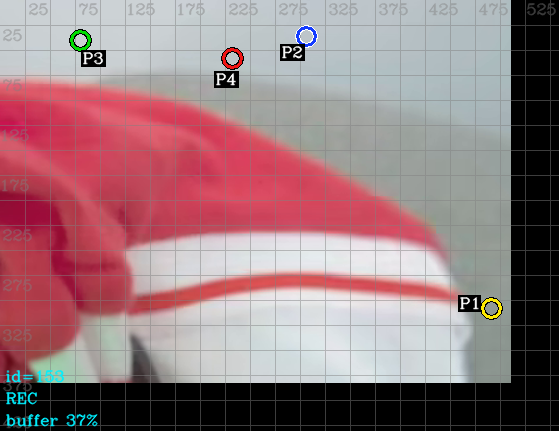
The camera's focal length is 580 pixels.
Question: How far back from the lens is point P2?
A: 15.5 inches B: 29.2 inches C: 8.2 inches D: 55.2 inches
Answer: A: 15.5 inches

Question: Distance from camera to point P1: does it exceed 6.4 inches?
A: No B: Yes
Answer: B: Yes

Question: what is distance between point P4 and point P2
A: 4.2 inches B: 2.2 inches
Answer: B: 2.2 inches

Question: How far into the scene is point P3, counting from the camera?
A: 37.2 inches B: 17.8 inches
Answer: B: 17.8 inches

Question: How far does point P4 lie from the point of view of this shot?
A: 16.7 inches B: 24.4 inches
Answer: A: 16.7 inches

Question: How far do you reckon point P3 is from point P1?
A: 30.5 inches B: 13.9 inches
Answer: B: 13.9 inches

